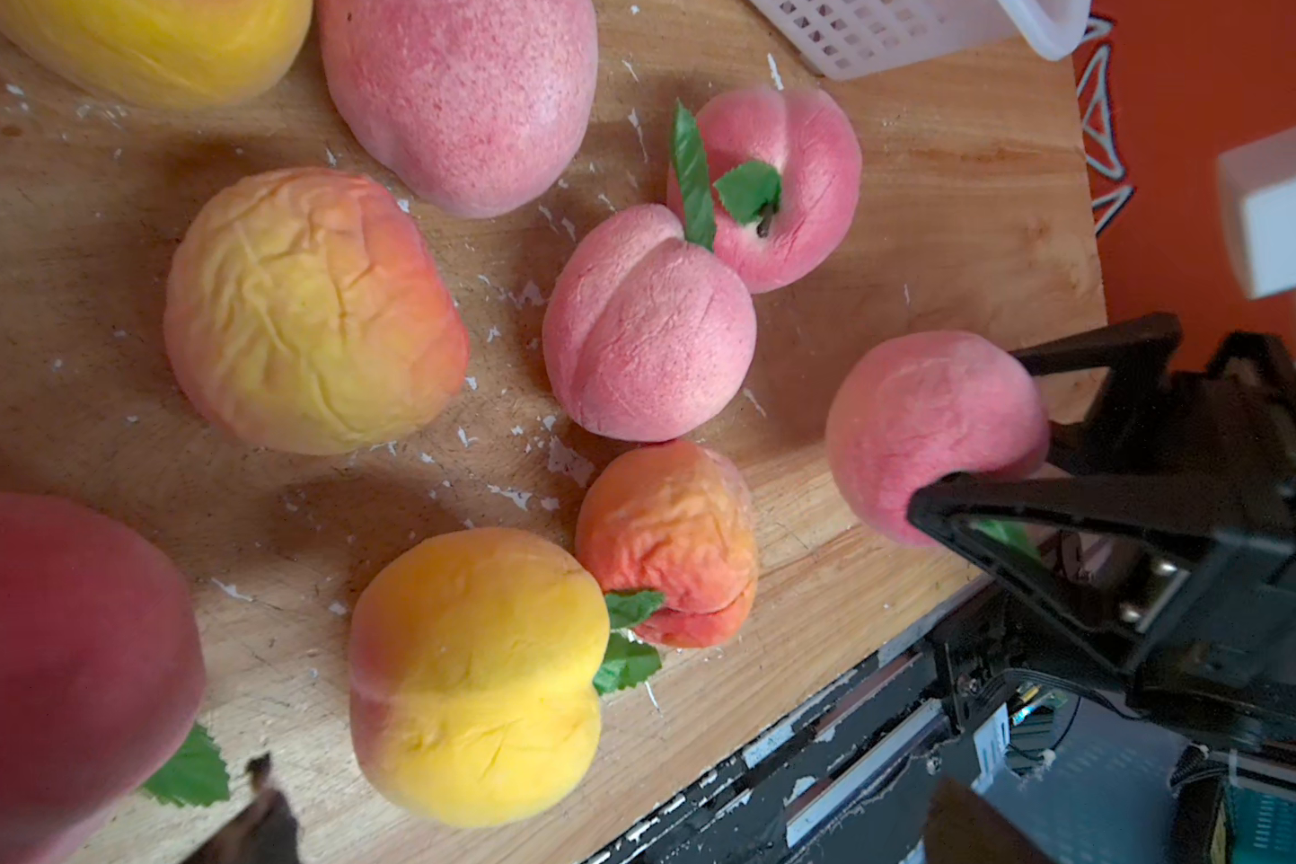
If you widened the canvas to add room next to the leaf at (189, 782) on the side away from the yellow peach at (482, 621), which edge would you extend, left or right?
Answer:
left
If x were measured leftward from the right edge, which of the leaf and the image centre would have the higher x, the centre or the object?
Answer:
the object
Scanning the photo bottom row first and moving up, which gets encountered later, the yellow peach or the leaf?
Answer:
the yellow peach
